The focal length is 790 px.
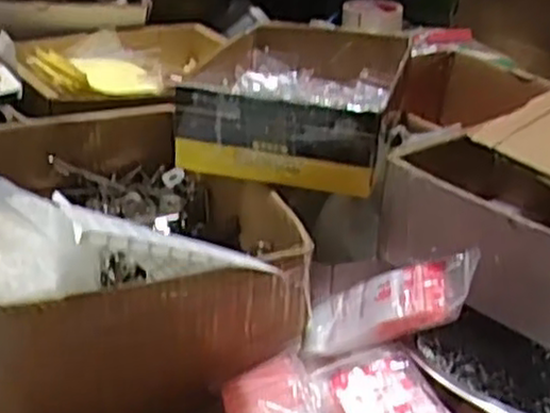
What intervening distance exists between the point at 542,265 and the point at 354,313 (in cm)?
13.8

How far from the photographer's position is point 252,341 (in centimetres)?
57.5

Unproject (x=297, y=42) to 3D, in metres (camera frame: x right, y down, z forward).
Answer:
(0.026, -0.192, 0.917)

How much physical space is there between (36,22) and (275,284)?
0.631m

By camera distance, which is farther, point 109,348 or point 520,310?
point 520,310

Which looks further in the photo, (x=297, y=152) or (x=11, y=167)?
(x=11, y=167)

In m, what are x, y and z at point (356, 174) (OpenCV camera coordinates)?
(0.069, -0.027, 0.667)

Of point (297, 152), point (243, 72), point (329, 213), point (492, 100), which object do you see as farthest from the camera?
point (492, 100)

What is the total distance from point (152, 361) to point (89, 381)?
44mm

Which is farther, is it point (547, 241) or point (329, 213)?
point (329, 213)

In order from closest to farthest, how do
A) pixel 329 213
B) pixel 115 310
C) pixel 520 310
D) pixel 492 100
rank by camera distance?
1. pixel 115 310
2. pixel 520 310
3. pixel 329 213
4. pixel 492 100

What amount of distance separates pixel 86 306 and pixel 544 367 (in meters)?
0.390

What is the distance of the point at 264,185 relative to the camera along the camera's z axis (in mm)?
673

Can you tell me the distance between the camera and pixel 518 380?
638 mm

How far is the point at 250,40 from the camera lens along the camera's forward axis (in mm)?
874

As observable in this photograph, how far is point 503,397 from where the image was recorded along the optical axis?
2.025 ft

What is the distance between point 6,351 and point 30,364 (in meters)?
0.018

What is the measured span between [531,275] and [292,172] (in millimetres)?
213

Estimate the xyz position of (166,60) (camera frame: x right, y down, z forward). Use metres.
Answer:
(-0.161, -0.217, 1.160)

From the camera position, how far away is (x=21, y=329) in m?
0.492

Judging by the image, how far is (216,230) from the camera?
75.7cm

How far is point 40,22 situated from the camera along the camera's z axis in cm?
103.1

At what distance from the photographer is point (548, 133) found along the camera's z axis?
2.298 ft
